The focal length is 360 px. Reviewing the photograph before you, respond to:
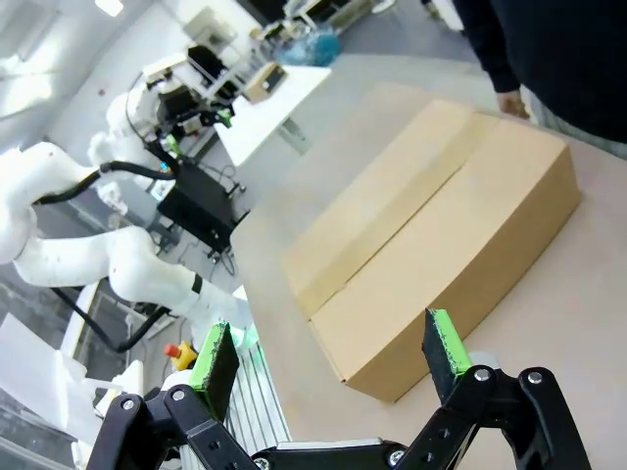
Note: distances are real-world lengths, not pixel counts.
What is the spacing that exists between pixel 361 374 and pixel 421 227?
177 mm

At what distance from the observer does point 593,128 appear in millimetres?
382

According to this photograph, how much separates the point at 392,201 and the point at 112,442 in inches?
16.81

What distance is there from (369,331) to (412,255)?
0.314ft

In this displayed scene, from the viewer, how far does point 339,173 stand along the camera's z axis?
0.832m

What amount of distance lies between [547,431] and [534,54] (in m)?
0.493

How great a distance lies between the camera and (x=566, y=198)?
35.0cm

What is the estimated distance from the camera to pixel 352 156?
846mm

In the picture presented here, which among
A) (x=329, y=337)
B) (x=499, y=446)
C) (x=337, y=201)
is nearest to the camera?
(x=499, y=446)

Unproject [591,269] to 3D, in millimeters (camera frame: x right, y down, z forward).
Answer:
(305, 31, 314)

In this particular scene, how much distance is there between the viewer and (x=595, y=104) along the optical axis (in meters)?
0.344

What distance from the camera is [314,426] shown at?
43.1 centimetres

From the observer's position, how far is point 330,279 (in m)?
0.447

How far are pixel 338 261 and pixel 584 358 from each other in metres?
0.317

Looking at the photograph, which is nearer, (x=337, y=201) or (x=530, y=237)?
(x=530, y=237)

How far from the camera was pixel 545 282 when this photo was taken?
0.348 meters

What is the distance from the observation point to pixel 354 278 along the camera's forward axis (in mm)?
423

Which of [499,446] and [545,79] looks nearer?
[499,446]

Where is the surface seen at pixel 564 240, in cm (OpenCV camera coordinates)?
(29.8, -0.2, 35.8)

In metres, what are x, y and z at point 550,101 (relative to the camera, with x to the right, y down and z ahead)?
(0.345, -0.209, 0.422)

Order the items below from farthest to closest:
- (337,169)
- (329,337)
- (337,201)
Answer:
(337,169), (337,201), (329,337)

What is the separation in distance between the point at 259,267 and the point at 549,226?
60.0 cm

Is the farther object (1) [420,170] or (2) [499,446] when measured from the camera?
(1) [420,170]
